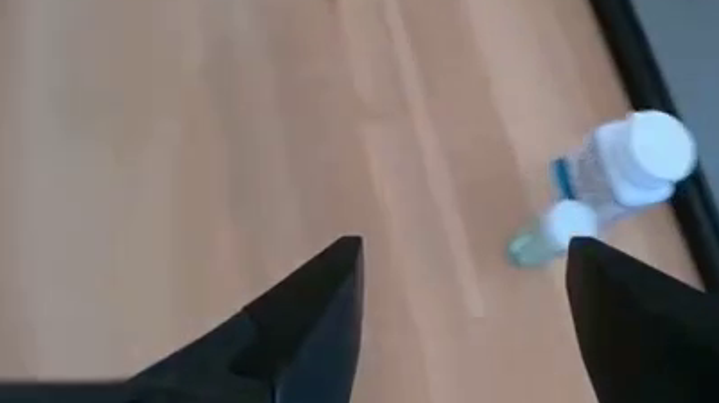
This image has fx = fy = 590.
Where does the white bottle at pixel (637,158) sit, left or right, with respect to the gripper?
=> Right
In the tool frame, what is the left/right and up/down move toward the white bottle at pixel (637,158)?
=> 4.1 in right; 1.6 in down
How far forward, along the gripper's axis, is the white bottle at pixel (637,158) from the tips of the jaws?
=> Around 7.4 in
